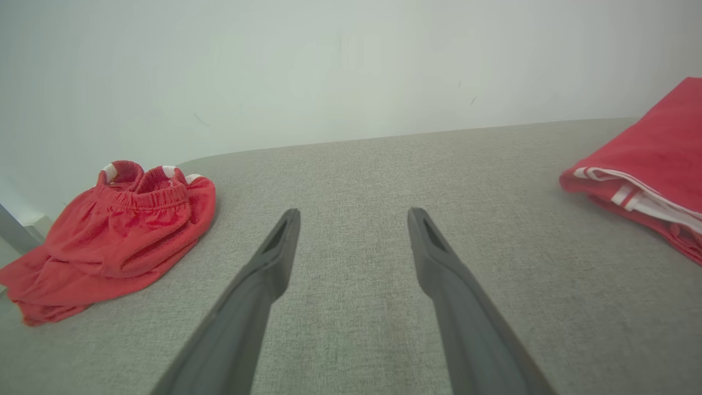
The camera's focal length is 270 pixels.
[request] How far off is point (230, 243) from whoever took this picture?
[reply] roughly 23.9 centimetres
[request] How far off is the crumpled red shorts at (120, 236) from whoever took this picture?
[reply] roughly 21.5 centimetres
[request] How far off is point (123, 207) from whoever took this picture?
[reply] roughly 22.3 centimetres
[request] How far off is point (159, 140) from whoever took this picture?
[reply] roughly 58.2 centimetres
[request] How far off is point (449, 65) from whoever took this picture?
[reply] roughly 52.4 centimetres
[request] How far off is point (76, 228) from whoever took this picture?
[reply] roughly 22.2 centimetres
